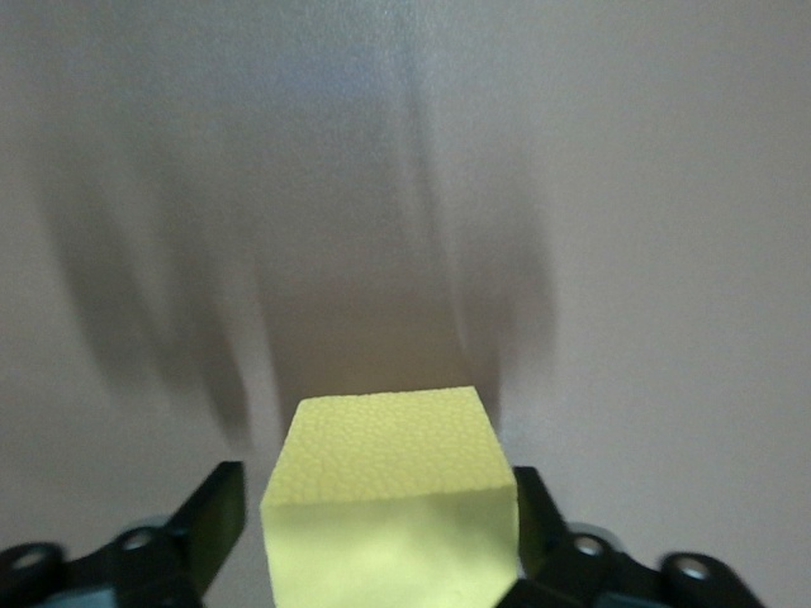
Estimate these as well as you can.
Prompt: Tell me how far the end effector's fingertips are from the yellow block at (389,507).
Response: 5.5 centimeters.

